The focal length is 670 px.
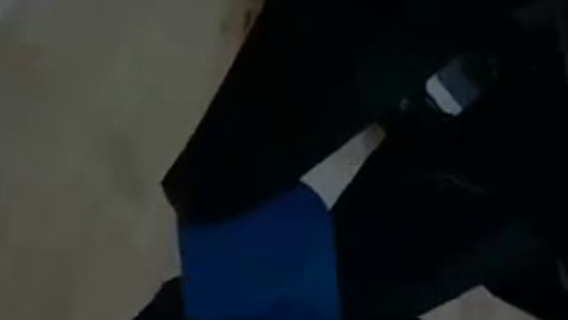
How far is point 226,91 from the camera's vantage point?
0.330 feet

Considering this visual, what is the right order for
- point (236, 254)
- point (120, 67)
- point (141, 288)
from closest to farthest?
point (236, 254) → point (141, 288) → point (120, 67)

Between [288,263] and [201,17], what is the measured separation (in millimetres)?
314

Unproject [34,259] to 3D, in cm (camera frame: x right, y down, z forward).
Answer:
(-8.3, 3.3, 21.4)

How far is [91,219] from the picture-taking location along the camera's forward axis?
0.243 metres

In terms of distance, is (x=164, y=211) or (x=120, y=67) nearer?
(x=164, y=211)

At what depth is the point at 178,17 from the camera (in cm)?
36.4

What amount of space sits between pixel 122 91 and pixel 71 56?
0.028 meters

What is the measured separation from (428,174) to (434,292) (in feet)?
0.079

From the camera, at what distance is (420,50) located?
0.343ft

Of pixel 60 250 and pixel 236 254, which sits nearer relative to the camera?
pixel 236 254

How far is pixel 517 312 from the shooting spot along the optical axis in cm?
56.7

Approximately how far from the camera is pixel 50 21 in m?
0.279

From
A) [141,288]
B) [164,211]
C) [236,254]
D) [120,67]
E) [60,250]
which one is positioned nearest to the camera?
[236,254]

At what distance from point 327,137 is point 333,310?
26mm

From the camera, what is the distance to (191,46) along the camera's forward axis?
0.361 meters

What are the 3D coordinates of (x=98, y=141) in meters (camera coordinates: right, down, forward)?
(-0.076, -0.007, 0.266)

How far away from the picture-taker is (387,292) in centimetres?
11.9

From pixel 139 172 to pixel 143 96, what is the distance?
0.147 ft

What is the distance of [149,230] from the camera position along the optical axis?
26.5 centimetres

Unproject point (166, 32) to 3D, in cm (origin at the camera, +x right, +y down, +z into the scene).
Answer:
(-6.2, -6.6, 34.7)

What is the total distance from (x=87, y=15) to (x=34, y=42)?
0.042m

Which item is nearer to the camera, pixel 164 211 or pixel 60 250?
pixel 60 250
